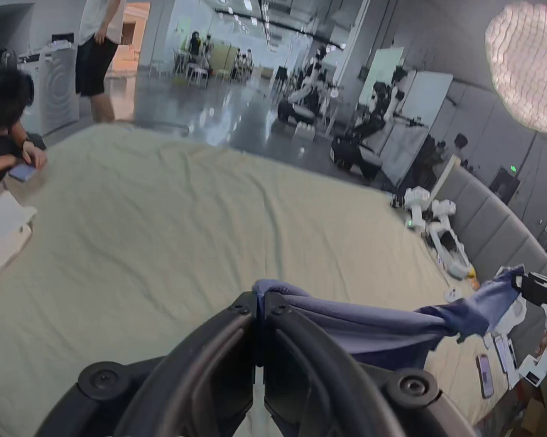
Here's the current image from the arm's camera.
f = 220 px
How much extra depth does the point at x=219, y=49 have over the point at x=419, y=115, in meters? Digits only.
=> 2.55
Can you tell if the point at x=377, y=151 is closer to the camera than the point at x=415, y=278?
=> no
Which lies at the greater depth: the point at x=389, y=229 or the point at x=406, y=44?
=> point at x=406, y=44
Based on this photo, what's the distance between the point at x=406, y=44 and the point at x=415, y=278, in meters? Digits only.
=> 7.24
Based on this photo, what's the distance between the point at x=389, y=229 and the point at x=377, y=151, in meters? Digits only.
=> 3.14
